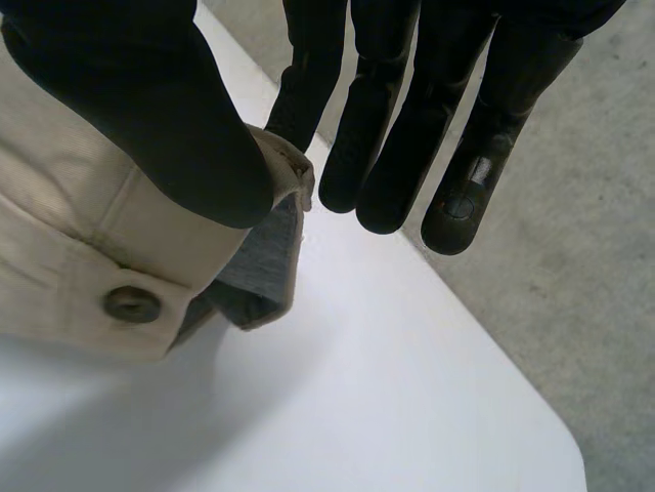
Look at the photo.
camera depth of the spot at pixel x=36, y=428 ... 7.9 inches.
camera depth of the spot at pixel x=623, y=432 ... 24.5 inches.
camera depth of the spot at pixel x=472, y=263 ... 26.8 inches.
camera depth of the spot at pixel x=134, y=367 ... 10.0 inches.
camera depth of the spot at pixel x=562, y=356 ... 25.3 inches.
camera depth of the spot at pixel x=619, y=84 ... 21.3 inches.
